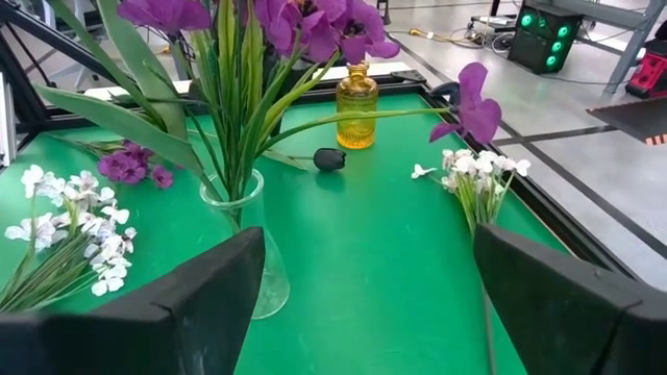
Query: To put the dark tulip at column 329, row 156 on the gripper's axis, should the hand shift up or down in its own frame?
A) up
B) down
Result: B
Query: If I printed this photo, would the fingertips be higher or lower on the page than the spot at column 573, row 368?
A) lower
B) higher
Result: B
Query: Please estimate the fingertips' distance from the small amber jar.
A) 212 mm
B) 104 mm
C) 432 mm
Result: C
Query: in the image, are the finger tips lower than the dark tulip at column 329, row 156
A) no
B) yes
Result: B
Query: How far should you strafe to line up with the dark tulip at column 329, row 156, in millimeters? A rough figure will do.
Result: 14 mm left
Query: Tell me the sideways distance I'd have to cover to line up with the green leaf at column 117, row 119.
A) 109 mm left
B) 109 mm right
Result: A
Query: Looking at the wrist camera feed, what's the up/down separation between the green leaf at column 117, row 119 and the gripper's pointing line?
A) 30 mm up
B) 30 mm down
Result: A
